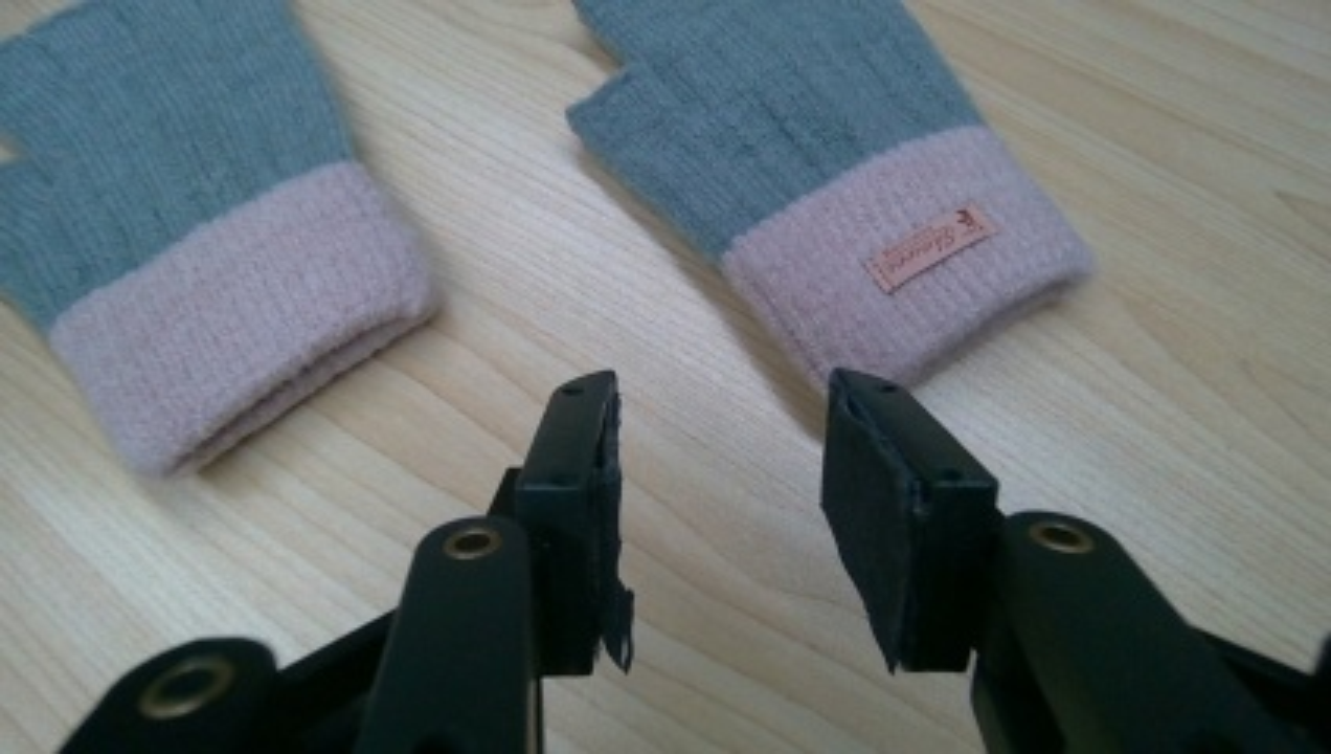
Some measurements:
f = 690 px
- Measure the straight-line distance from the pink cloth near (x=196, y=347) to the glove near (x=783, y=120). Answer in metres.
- 0.160 m
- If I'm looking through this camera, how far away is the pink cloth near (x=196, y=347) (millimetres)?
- 165 mm
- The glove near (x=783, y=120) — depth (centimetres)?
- 18.6 cm
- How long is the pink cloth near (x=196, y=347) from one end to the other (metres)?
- 0.083 m
